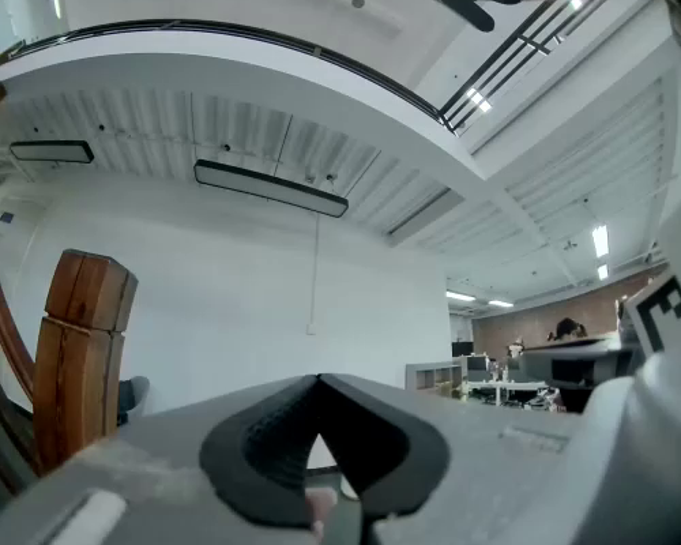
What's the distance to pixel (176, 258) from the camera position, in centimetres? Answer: Roughly 136.5 centimetres from the viewpoint.
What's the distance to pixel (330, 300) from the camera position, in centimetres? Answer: Roughly 190.6 centimetres from the viewpoint.
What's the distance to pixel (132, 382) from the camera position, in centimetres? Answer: Roughly 88.9 centimetres from the viewpoint.
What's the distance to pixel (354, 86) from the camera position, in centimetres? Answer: Roughly 94.9 centimetres from the viewpoint.
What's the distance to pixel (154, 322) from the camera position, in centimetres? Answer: Roughly 115.3 centimetres from the viewpoint.
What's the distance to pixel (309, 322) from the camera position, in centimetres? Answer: Roughly 175.0 centimetres from the viewpoint.
